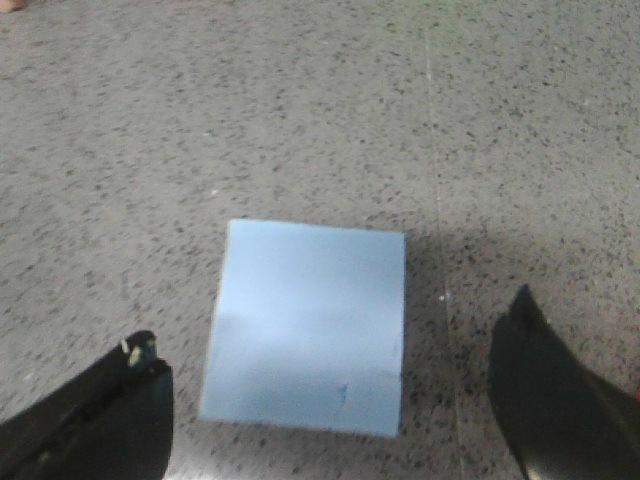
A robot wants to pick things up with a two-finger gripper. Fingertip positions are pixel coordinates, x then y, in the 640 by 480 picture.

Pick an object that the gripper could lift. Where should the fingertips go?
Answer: [[197, 321], [419, 342]]

